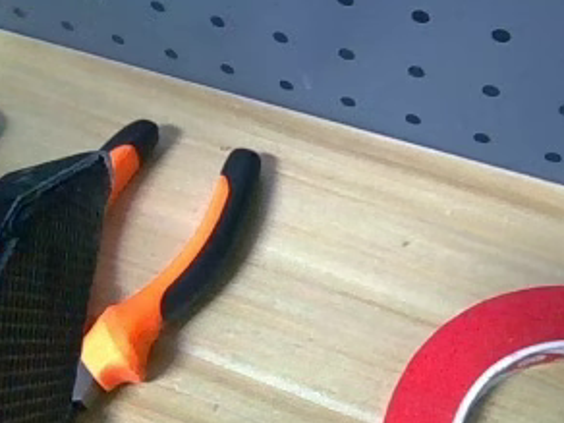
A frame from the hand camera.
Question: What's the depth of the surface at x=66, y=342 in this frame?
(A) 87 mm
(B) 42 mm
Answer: A

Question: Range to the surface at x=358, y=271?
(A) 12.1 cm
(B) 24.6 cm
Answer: B

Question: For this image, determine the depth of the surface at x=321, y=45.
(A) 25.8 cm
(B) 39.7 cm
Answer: A

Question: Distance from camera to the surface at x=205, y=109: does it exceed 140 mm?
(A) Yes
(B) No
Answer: A

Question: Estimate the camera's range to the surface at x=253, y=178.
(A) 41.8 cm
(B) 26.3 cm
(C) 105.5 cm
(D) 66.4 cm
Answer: B

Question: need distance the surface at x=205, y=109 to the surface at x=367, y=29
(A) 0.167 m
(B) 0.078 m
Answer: B

